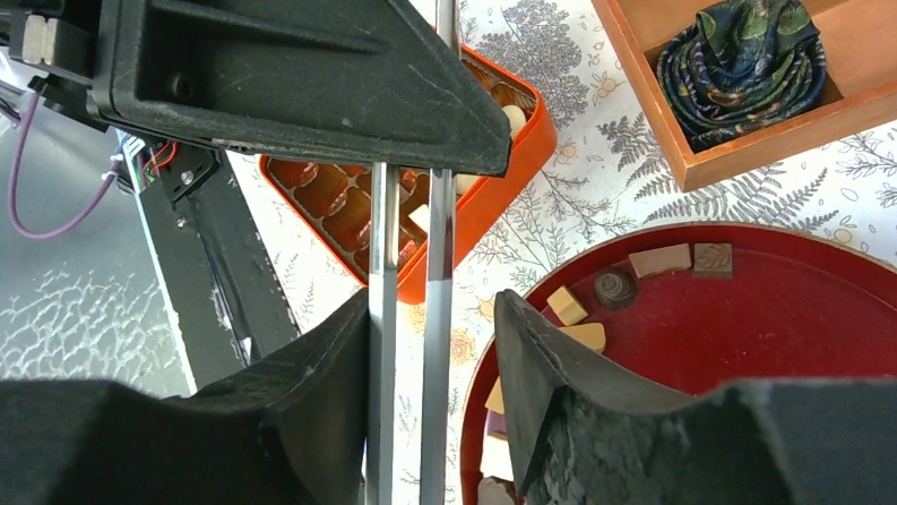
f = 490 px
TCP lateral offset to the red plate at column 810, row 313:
21.9 cm right
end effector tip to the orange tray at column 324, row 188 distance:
28.0 cm
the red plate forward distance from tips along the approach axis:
6.8 cm
